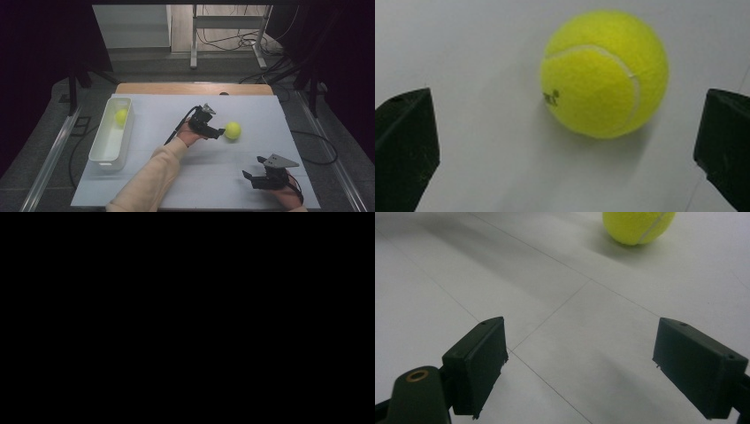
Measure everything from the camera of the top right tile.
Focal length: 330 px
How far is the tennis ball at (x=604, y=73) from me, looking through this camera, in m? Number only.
0.148
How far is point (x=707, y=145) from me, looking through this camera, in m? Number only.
0.097
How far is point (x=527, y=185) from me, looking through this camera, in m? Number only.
0.171
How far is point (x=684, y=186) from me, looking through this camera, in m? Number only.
0.186
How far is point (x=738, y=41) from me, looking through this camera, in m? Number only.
0.266
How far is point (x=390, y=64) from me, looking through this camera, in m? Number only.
0.203
